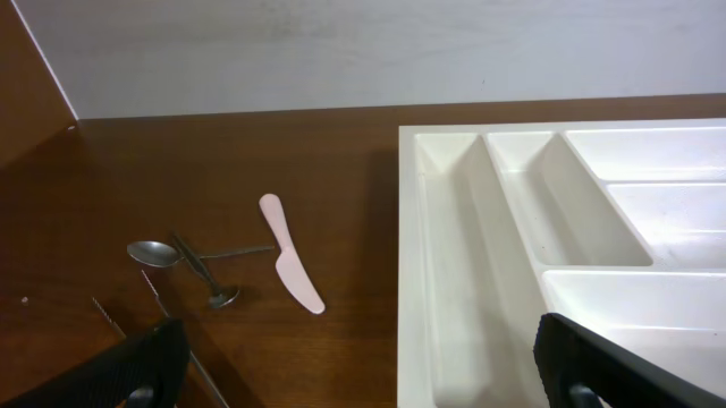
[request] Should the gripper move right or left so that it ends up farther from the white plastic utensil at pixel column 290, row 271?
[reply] right
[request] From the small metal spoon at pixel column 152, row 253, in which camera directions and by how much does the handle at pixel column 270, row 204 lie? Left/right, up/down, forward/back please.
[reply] right: 9.9 cm, then up: 4.6 cm, then forward: 5.5 cm
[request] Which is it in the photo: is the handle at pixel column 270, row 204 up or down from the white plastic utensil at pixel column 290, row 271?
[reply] up
